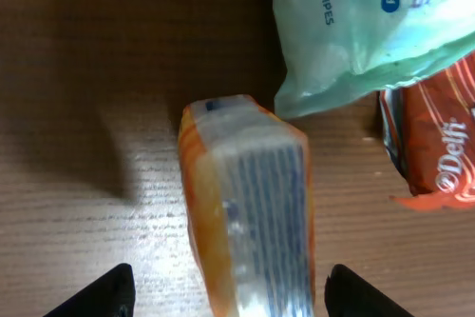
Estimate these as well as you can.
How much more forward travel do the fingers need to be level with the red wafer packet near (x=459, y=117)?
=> That'd be 3 cm.
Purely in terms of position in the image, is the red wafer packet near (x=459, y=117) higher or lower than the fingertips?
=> The red wafer packet near (x=459, y=117) is higher in the image.
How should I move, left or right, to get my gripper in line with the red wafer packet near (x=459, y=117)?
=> The answer is right.
